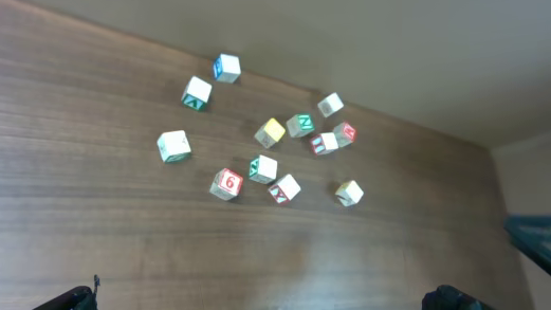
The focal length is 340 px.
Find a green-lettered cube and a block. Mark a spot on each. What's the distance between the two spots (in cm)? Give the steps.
Green-lettered cube: at (300, 123), depth ≈ 56.1 cm
Block: at (173, 143), depth ≈ 43.4 cm
Offset across the image ≈ 17.9 cm
Depth offset = 56.1 − 43.4 = 12.7 cm
Total distance = √(offset across the image² + depth offset²) = √(17.9² + 12.7²) = 21.9 cm
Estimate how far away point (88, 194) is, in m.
0.391
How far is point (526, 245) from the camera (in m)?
0.354
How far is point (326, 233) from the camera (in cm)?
56.3
